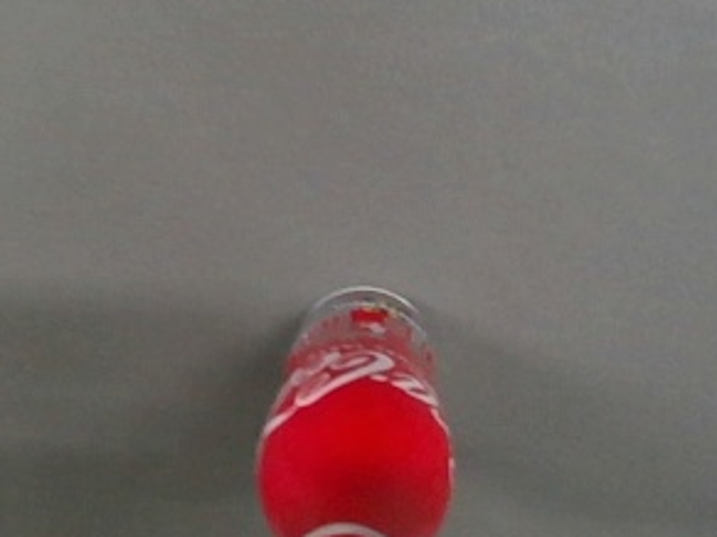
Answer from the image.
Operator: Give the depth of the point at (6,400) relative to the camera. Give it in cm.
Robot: 35.1 cm.
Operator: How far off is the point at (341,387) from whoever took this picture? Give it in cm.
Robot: It's about 22.3 cm away.
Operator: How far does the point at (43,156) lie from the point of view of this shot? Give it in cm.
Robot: Approximately 33.4 cm.
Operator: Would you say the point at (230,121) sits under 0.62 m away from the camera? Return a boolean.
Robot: True
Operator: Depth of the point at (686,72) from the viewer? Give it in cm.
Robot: Roughly 32.7 cm.
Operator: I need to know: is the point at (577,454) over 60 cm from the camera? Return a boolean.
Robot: False
